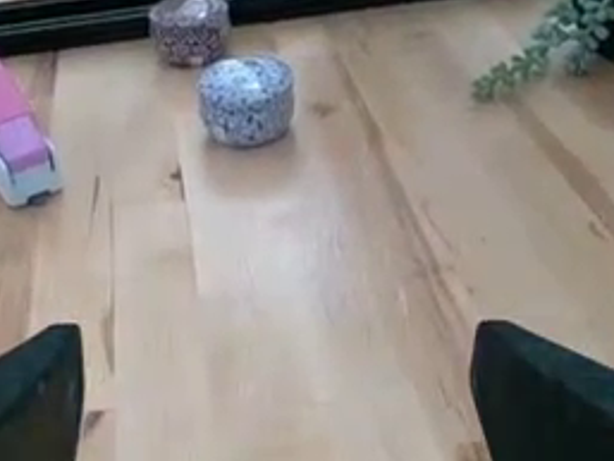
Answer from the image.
<question>How wide should I open the fingers to get around the small patterned round pot @ (x=244, y=82), in m?</question>
<answer>Approximately 0.057 metres.</answer>
<question>Pick the farther one: the small patterned round pot @ (x=244, y=82) or the round patterned tin @ (x=189, y=17).</question>
<answer>I'd go with the round patterned tin.</answer>
